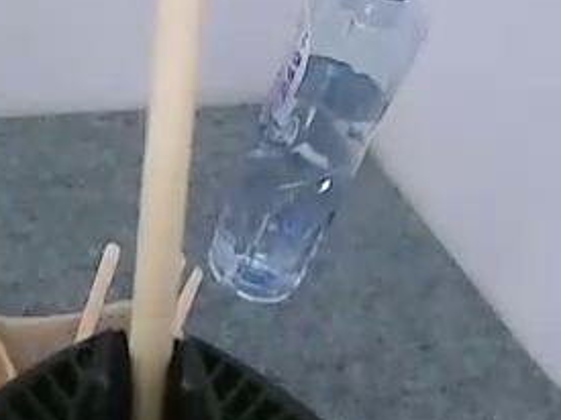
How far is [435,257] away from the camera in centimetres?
66.1

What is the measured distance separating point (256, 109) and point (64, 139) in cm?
16.9

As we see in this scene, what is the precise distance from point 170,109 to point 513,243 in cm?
53.9

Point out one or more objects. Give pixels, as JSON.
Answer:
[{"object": "chopstick", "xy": [184, 5]}]

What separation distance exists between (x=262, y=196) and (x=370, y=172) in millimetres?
189

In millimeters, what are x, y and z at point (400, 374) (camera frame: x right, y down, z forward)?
(73, 100, 569)

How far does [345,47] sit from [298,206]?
0.348 feet

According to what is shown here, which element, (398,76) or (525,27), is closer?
(398,76)

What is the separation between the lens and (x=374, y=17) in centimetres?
46.2

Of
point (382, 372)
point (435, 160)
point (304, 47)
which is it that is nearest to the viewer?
point (304, 47)

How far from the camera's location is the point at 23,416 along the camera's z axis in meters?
0.109

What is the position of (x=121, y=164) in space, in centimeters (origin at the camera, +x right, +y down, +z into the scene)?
(-11.0, -3.2, 62.8)

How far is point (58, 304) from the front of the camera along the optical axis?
0.520 metres

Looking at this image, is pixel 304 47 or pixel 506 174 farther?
pixel 506 174

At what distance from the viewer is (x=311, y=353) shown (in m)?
0.557

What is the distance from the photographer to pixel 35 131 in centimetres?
62.3

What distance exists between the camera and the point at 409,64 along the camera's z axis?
19.24 inches

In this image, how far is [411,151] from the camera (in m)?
0.707
